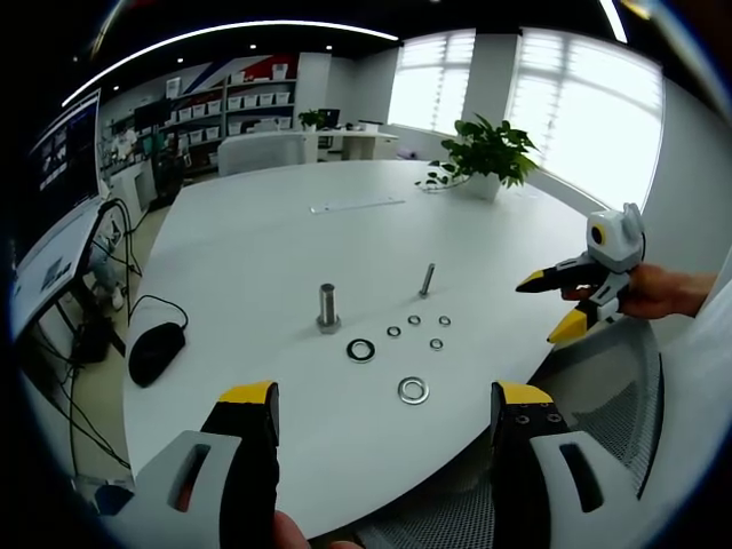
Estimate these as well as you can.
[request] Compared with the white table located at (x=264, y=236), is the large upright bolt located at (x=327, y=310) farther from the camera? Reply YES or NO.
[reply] NO
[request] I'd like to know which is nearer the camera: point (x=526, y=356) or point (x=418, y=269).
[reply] Point (x=526, y=356) is closer.
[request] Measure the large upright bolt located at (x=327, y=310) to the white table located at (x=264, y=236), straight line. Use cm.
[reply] I get 29.9 centimetres.
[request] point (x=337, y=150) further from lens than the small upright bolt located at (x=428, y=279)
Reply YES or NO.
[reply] YES
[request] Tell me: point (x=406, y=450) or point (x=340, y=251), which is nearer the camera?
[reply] The nearer one is point (x=406, y=450).
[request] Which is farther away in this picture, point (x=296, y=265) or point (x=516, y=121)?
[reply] That would be point (x=516, y=121).
